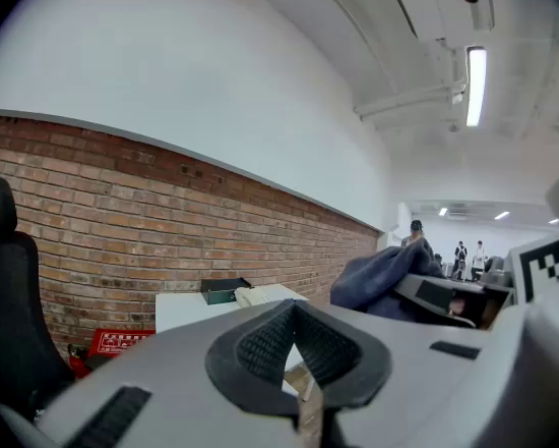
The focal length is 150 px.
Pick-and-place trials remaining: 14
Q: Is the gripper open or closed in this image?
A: The gripper appears to be closed.
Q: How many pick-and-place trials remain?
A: 14 trials
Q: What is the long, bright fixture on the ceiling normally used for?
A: Lighting the room
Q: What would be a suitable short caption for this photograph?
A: Robot gripper in a brick-walled workspace
Q: How far back from the lens is the telephone located at <262, 294>, in meters? Roughly is fine.
A: 0.8 meters
Q: So is the point at <398, 204> further from the camera than 6 meters, would you say? Return a boolean.
A: false
Q: For this image, determine the depth of the point at <307, 259>. (Unit: meters) Roughly is fine.
A: 1.3 meters
Q: How far does the point at <358, 100> lie from the point of view of this shot, in meters? Roughly is fine.
A: 1.6 meters
